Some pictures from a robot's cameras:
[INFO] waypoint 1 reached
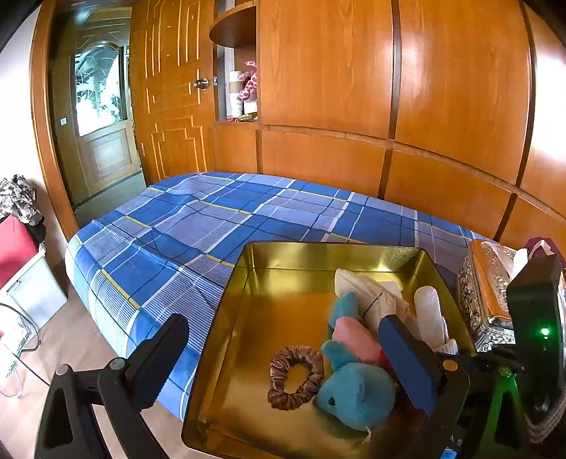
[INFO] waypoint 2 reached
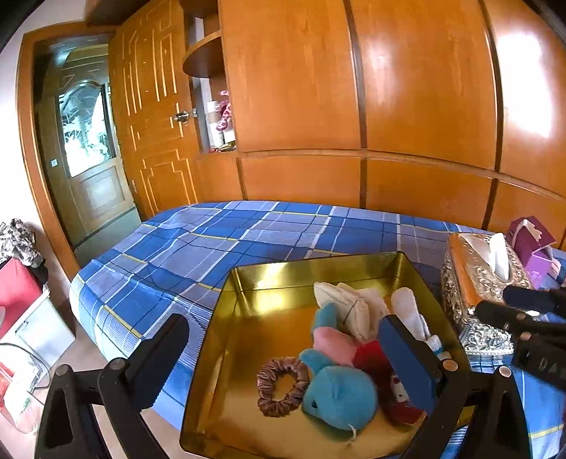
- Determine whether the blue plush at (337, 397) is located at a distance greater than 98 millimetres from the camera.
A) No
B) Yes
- B)
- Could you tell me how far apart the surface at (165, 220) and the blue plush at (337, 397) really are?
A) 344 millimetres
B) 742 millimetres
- B)
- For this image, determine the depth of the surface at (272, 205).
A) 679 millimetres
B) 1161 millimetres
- A)
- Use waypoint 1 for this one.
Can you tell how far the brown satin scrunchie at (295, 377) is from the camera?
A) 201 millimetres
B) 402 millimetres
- A)
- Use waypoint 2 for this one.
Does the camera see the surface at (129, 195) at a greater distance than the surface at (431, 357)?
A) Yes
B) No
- A)
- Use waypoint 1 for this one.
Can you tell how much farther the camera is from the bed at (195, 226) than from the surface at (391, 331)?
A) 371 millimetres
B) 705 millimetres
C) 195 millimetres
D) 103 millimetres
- A)
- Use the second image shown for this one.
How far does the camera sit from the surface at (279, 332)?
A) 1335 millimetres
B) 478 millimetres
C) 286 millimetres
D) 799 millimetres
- C)
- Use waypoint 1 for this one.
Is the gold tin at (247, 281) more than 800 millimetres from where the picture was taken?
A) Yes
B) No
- B)
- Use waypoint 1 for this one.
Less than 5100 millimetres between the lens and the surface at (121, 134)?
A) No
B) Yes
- B)
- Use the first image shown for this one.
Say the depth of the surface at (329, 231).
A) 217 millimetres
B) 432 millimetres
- B)
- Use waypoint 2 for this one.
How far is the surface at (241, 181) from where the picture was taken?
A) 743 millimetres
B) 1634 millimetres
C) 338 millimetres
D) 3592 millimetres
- A)
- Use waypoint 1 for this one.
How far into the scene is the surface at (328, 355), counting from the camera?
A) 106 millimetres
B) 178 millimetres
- B)
